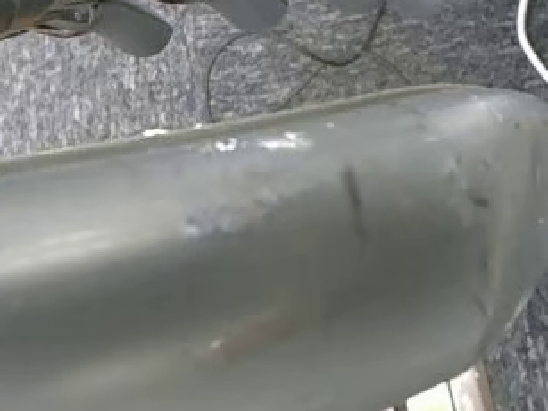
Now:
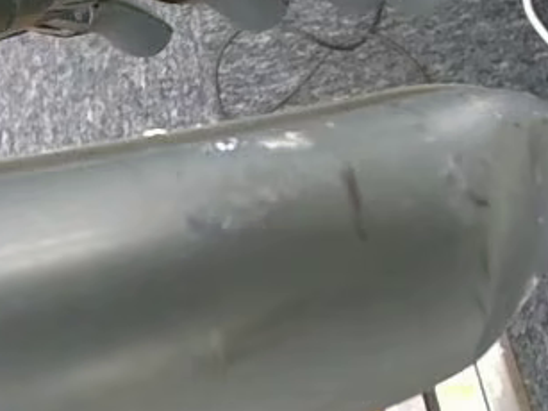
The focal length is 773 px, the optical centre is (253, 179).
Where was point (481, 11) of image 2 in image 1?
[474, 35]
